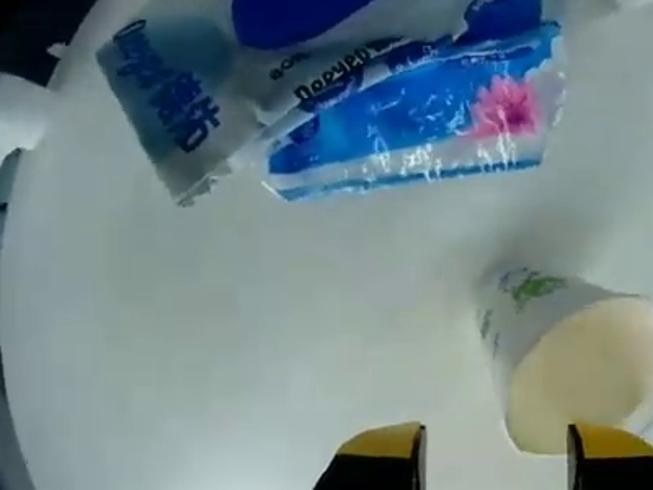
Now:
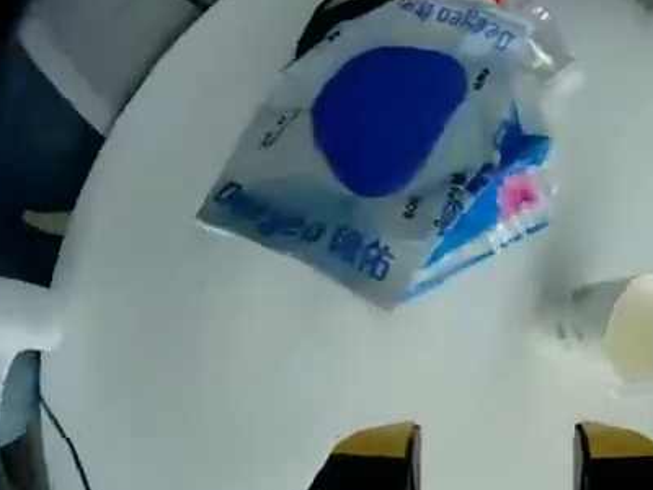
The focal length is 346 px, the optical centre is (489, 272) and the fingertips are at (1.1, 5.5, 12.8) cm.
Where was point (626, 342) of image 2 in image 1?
[575, 370]
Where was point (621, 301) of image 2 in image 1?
[582, 316]
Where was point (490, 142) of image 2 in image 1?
[462, 10]
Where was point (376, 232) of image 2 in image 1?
[215, 88]
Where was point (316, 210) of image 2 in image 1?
[188, 57]
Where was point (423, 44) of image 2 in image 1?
out of view
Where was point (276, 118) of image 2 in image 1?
out of view
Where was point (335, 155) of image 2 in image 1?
out of view
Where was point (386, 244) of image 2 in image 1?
[216, 104]
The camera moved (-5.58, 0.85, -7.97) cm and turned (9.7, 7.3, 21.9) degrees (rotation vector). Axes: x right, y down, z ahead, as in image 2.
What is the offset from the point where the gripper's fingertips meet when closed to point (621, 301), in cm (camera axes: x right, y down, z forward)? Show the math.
In image 1: (582, 316)
Lens distortion: too large to triangulate
Estimated depth: about 19.1 cm
Right of the camera: about 7.7 cm
Down from the camera: about 1.7 cm
Offset = (right, down, depth) - fingertips = (7.7, 1.7, 19.1) - (1.1, 5.5, 12.8) = (6.6, -3.8, 6.3) cm
Would the fingertips close on that exact spot? no
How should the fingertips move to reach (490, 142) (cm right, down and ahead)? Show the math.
In image 1: (462, 10)
Lens distortion: too large to triangulate
Estimated depth: about 19.0 cm
Right of the camera: about 0.1 cm
Down from the camera: about -7.4 cm
Offset = (right, down, depth) - fingertips = (0.1, -7.4, 19.0) - (1.1, 5.5, 12.8) = (-1.0, -12.9, 6.2) cm
Would the fingertips close on that exact spot? no
